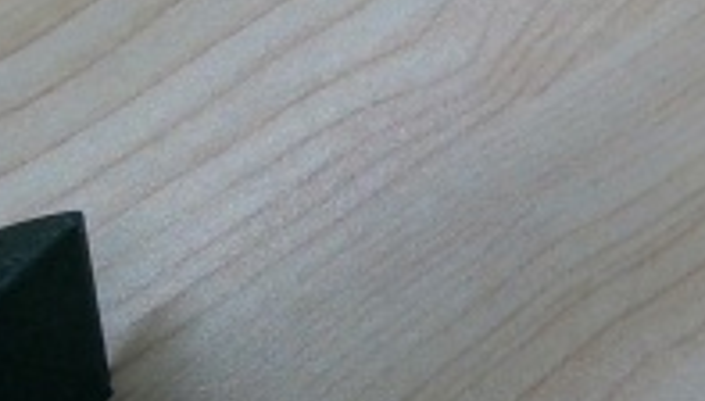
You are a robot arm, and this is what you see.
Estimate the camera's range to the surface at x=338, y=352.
96 mm
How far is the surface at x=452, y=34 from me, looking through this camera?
116 mm
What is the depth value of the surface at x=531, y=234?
101 mm
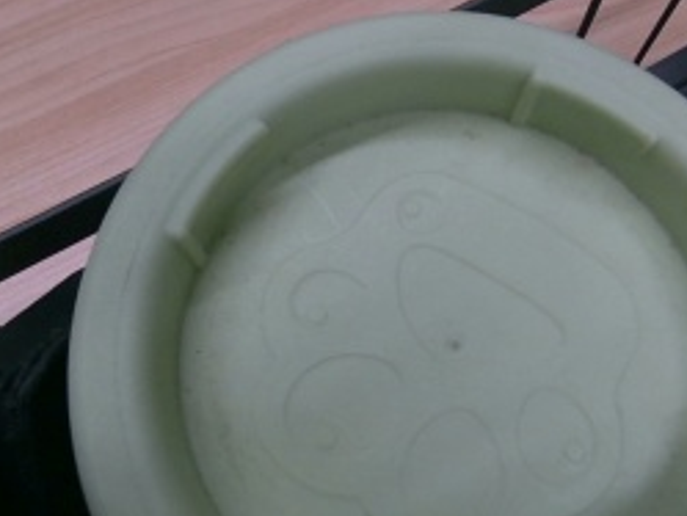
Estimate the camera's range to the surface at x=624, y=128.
60 mm
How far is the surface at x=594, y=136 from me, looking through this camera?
63 mm
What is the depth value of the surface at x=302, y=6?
221 mm
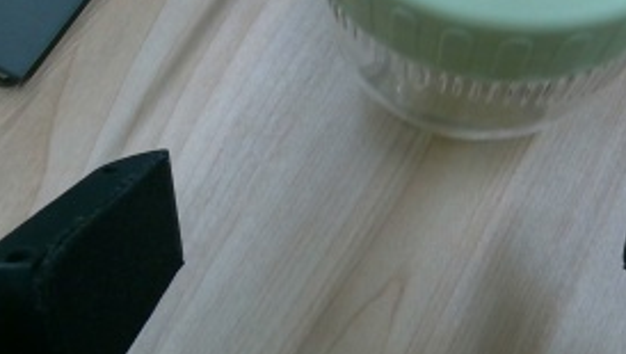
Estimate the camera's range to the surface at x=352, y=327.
135 mm
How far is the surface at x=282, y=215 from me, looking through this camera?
147 mm
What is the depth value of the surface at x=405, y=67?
96 mm
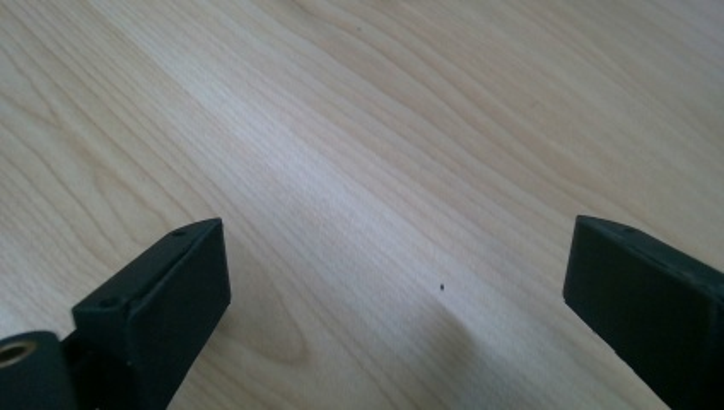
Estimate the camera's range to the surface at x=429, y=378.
106 mm
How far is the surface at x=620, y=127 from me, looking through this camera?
184 mm
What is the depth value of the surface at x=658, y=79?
215 mm
